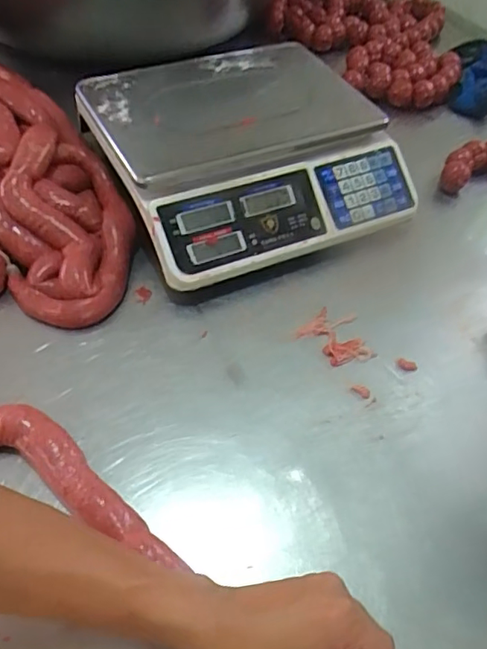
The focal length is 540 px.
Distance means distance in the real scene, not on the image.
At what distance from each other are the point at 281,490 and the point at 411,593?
13.8 cm

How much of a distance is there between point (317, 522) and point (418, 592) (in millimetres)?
99

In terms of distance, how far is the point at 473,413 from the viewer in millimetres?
517

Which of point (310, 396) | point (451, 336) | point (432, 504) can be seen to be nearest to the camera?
point (432, 504)

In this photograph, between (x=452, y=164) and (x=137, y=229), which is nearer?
(x=137, y=229)

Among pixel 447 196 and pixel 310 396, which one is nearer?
pixel 310 396

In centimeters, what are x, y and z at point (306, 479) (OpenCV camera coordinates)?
(5.8, 14.3, 47.8)

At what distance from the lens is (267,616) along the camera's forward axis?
0.324 metres

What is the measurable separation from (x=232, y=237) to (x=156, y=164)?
11.4 centimetres

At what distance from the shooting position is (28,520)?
1.060 ft

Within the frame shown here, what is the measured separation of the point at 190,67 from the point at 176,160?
0.167 meters

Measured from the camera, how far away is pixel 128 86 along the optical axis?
2.256ft

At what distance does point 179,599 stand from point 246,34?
0.948 m

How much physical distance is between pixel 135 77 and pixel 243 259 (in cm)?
28.8

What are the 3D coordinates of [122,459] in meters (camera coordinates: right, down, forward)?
(-0.110, 0.125, 0.485)

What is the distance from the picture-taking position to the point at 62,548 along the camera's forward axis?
32.6cm

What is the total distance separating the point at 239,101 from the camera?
2.589ft

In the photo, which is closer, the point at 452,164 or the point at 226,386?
the point at 226,386

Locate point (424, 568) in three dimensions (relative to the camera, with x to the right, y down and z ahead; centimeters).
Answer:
(15.2, 20.6, 42.6)

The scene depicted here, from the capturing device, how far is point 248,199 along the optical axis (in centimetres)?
60.5

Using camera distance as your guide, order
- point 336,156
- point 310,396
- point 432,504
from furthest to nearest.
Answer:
point 336,156 → point 310,396 → point 432,504

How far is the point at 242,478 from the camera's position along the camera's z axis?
0.477m

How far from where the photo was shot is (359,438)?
19.84 inches
